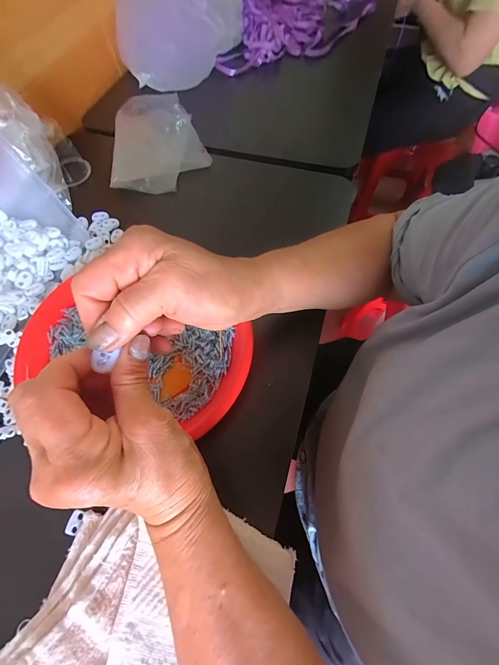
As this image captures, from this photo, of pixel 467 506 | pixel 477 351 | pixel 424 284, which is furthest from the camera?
pixel 424 284

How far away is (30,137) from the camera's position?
1.173ft

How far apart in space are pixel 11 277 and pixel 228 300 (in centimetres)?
31.7

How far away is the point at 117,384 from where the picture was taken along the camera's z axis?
0.583 feet

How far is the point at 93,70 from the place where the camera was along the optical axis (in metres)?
0.558

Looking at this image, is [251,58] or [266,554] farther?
[251,58]

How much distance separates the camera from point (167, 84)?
58.1cm

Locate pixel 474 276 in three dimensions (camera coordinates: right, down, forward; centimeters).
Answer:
(15.9, -3.8, 20.0)

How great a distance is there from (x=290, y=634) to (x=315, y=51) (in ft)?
2.969

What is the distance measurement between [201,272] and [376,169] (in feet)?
4.609

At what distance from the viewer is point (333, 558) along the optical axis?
244mm

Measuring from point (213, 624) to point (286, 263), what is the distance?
0.235 meters

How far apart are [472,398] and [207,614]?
0.208 meters

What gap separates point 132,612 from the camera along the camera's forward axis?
19.9 cm

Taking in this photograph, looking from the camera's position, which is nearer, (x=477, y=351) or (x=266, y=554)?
(x=477, y=351)

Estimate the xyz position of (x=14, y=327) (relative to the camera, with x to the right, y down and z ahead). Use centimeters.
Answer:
(-26.4, -0.3, 33.5)

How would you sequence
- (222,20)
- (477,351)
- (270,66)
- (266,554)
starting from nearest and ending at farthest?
1. (477,351)
2. (266,554)
3. (222,20)
4. (270,66)

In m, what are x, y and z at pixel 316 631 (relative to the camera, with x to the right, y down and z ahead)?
(0.082, 0.366, 0.328)

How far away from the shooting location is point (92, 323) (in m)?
0.183

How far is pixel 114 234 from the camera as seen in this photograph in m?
0.402

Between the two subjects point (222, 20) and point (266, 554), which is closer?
point (266, 554)

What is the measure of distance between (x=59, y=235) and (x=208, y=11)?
47.1 centimetres

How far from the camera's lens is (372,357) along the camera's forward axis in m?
0.301
